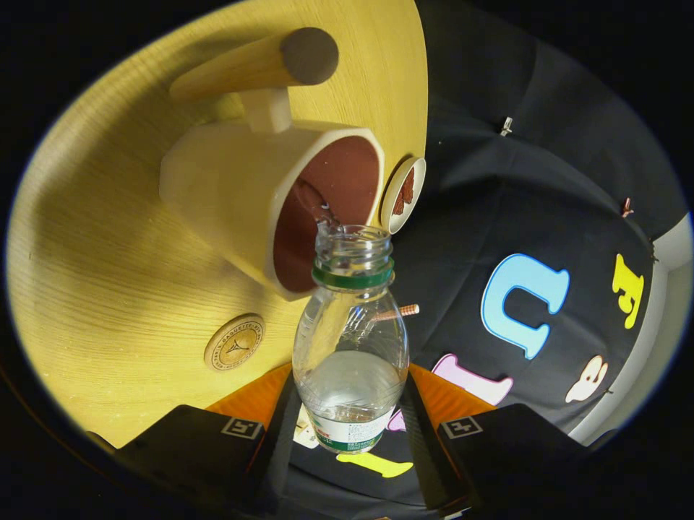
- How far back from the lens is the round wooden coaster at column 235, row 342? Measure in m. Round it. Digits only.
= 0.23
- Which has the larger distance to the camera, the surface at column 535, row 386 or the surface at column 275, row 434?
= surface at column 535, row 386
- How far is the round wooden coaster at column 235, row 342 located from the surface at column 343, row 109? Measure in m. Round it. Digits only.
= 0.32
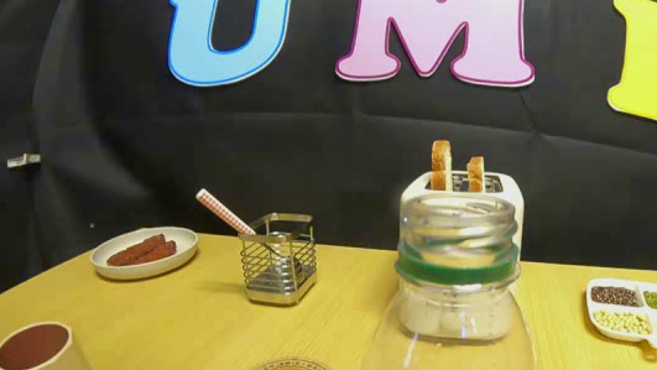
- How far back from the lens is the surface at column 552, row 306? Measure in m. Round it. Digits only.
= 0.40
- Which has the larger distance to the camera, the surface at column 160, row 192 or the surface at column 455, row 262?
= surface at column 160, row 192
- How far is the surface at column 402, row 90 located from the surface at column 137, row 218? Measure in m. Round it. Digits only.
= 0.71
